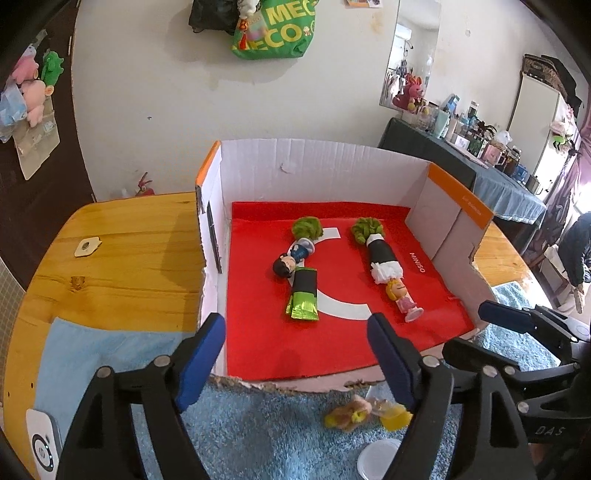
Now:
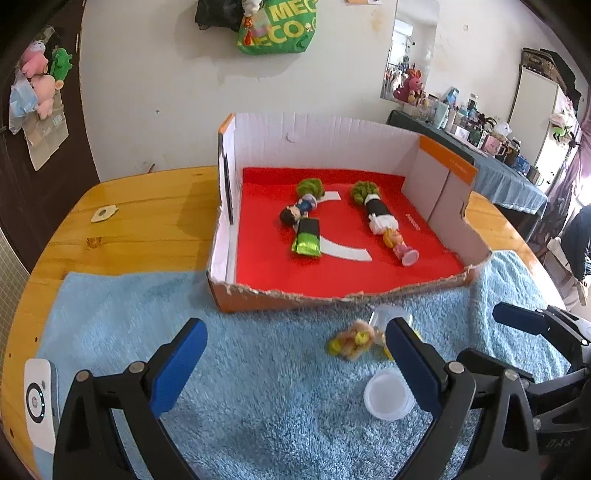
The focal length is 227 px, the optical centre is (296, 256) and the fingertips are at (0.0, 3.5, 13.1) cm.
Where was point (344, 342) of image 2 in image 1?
[340, 419]
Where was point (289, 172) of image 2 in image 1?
[284, 206]
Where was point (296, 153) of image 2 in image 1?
[291, 185]
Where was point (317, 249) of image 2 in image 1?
[314, 309]
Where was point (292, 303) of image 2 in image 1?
[287, 389]
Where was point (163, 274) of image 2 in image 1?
[150, 336]
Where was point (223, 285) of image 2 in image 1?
[213, 378]
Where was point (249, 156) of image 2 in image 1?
[238, 189]
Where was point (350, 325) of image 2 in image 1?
[347, 396]
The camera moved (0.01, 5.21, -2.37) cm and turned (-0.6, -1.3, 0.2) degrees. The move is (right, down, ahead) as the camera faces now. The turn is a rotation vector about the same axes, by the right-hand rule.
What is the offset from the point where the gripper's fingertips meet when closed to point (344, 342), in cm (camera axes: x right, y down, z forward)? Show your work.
Same point in image 1: (340, 419)
Lens distortion: too large to triangulate
Depth by eye: about 15.2 cm
Right of the camera: about 3.5 cm
Down from the camera: about 6.2 cm
Offset = (right, down, depth) - fingertips = (3.5, 6.2, 15.2) - (0.0, 3.5, 13.1) = (3.5, 2.7, 2.1) cm
If I closed now, would that point be between the fingertips? no
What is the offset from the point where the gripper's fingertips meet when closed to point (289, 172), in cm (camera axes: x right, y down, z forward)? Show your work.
Same point in image 1: (284, 206)
Lens distortion: too large to triangulate
Depth by eye: about 30.0 cm
Right of the camera: about -0.9 cm
Down from the camera: about -11.6 cm
Offset = (right, down, depth) - fingertips = (-0.9, -11.6, 30.0) - (0.0, 3.5, 13.1) = (-0.9, -15.1, 16.9) cm
If I closed now, would that point be between the fingertips? no
